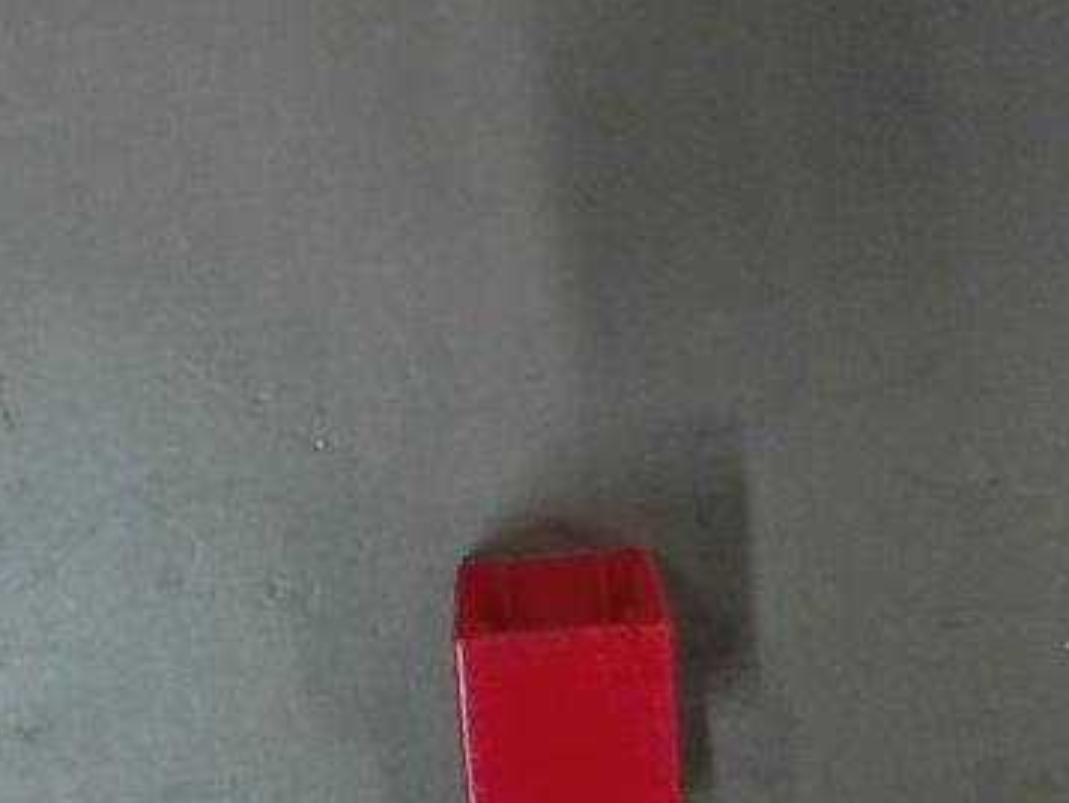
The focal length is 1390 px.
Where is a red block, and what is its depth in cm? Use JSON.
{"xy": [565, 640], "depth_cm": 19.7}
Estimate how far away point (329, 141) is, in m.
0.21
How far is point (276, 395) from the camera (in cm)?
22.0
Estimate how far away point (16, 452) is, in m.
0.22
